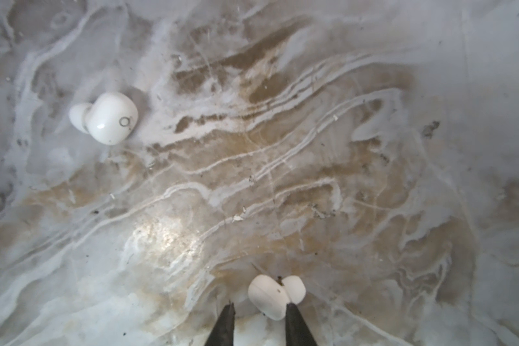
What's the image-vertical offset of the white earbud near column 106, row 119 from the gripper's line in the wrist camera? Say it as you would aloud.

up by seventy-two millimetres

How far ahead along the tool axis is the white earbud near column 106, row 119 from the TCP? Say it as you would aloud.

thirty millimetres

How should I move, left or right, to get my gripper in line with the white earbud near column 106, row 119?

left

